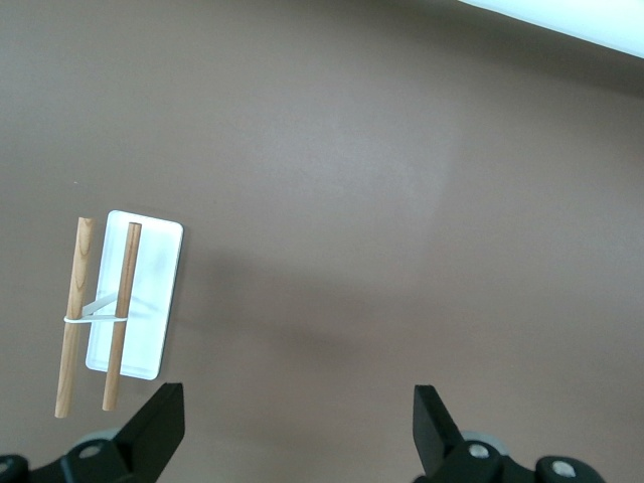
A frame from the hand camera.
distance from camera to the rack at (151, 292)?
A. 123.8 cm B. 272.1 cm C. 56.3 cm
C

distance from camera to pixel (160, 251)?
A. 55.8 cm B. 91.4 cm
A

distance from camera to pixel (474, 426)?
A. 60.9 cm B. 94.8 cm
A

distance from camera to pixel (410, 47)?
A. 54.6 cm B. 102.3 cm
A

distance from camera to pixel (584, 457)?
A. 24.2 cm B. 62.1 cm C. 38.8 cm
B

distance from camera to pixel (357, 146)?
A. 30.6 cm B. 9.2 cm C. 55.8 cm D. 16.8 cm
C

